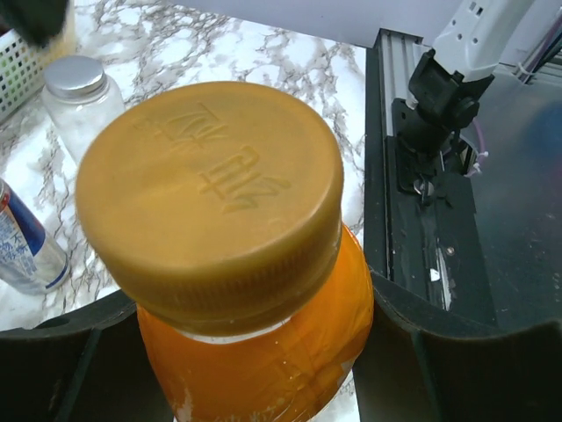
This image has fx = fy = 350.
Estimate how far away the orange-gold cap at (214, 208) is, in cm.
4.5
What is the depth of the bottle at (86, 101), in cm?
33.6
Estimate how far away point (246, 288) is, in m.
0.043
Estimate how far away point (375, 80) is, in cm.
62.1
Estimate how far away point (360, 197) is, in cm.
46.5
